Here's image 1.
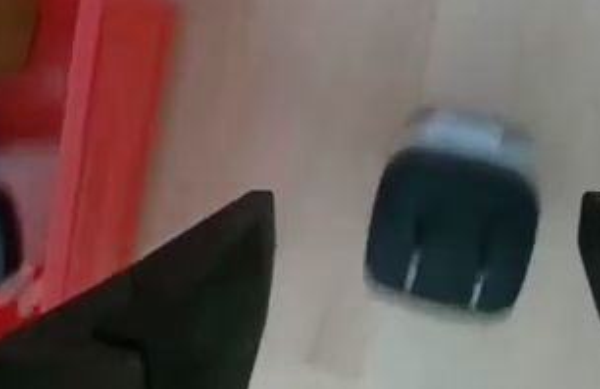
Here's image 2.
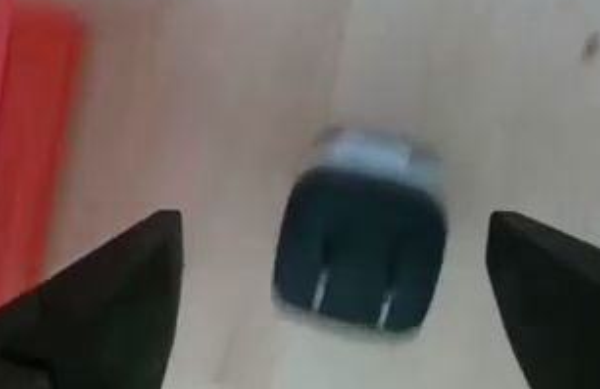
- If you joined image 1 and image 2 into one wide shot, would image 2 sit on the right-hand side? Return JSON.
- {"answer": "yes"}
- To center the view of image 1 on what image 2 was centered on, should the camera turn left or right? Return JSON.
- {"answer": "right"}
